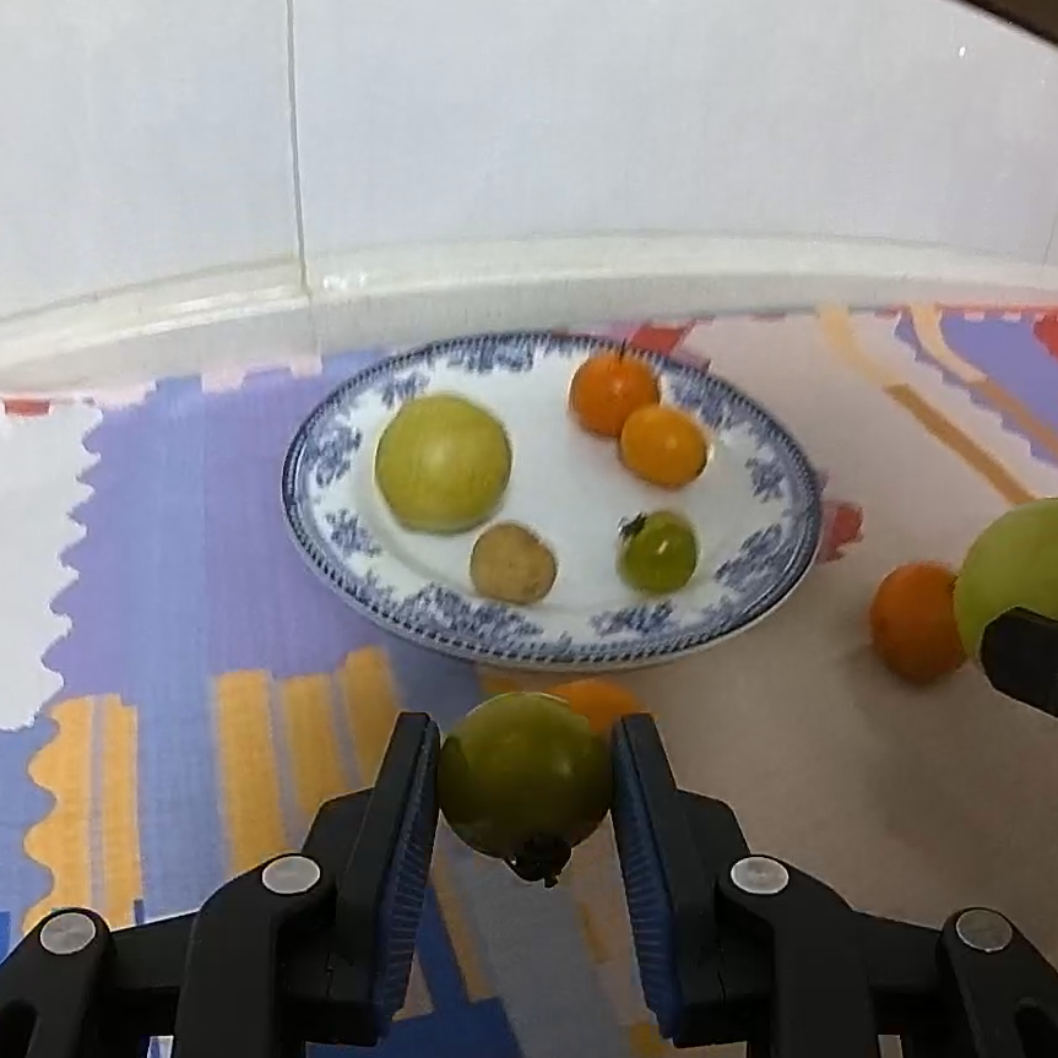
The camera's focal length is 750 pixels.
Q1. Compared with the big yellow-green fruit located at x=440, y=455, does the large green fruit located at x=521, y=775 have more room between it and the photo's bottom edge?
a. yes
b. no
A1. b

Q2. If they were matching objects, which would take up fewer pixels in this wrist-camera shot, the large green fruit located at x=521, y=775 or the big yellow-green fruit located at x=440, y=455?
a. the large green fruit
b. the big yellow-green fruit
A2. b

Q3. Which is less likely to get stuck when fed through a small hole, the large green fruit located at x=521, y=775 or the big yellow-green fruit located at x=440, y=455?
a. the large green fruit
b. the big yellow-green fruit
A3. a

